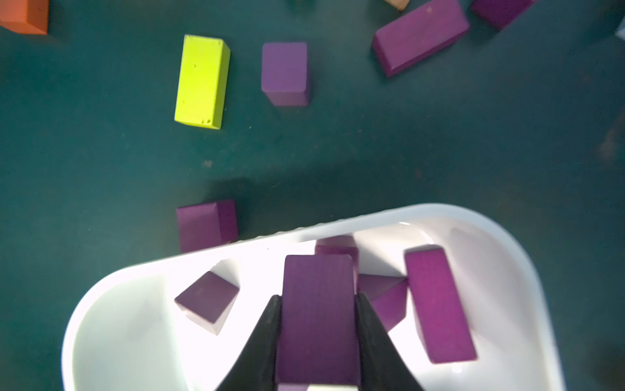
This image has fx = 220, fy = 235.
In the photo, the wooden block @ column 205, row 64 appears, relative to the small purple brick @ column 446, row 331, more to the left.
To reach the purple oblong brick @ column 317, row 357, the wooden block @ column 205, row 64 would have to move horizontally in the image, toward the right.
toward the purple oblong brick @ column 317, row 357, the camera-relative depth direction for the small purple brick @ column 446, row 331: closer
